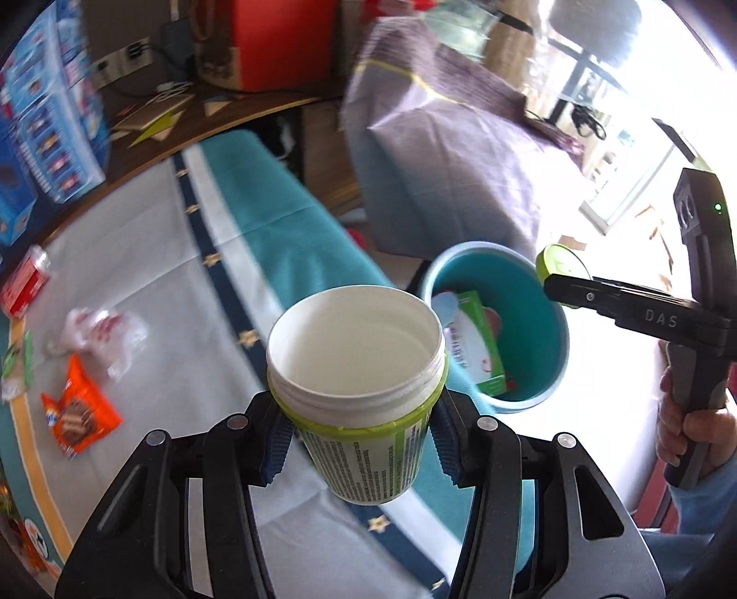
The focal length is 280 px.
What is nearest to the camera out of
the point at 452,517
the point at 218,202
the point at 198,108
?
the point at 452,517

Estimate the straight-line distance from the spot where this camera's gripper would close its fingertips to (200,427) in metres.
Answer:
0.145

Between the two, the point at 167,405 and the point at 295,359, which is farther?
the point at 167,405

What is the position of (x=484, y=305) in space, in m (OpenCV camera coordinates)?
(0.214, 0.011, 0.456)

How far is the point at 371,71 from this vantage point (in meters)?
0.348

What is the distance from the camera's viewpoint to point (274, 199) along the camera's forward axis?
0.946 feet

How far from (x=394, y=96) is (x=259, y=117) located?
229 mm

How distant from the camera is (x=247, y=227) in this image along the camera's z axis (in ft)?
0.871

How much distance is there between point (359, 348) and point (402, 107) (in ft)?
1.586

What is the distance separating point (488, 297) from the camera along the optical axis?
440 millimetres

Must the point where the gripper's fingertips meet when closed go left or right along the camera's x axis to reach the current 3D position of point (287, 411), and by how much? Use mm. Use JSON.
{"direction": "left", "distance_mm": 22}

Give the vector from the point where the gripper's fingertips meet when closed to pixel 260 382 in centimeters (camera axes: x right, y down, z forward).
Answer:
(-7.6, 2.9, 7.0)

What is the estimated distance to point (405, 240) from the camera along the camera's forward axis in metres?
0.549

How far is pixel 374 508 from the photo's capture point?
6.53 inches

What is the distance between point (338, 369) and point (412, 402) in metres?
0.023

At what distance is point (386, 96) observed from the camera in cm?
39.1

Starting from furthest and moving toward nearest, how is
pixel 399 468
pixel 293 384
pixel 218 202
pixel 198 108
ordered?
pixel 198 108 → pixel 218 202 → pixel 399 468 → pixel 293 384

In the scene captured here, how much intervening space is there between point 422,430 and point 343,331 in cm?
4.3

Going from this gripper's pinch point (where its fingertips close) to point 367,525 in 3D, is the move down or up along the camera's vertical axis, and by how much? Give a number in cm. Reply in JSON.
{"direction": "down", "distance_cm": 13.1}

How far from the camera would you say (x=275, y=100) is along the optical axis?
0.381m

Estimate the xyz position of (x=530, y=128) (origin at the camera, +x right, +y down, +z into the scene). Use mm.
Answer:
(410, -412, 499)

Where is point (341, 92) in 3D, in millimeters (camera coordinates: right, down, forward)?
(-35, -381, 421)

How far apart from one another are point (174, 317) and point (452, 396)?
0.765 feet

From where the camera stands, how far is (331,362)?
0.080 m

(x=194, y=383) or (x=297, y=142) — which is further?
(x=297, y=142)

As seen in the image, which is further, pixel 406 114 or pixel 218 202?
pixel 406 114

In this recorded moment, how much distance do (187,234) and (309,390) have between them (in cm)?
26.7
